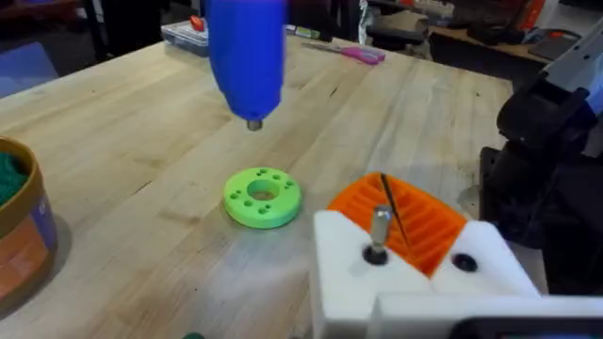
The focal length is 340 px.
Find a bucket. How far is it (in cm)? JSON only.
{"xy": [28, 229], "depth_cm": 25.8}
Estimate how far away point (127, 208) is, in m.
0.378
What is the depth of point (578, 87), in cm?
34.9
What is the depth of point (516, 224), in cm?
40.3
